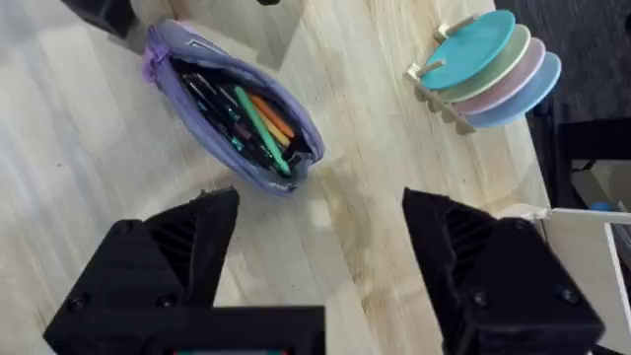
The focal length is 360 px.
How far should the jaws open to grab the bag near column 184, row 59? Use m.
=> about 0.087 m
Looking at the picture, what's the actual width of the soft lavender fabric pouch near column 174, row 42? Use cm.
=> about 8.7 cm
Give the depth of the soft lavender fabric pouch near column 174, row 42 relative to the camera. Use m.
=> about 0.333 m
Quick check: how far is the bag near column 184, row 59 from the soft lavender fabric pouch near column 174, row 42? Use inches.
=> about 0.7 in
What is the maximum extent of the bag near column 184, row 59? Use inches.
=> about 7.9 in
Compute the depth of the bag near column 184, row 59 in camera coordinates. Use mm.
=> about 336 mm
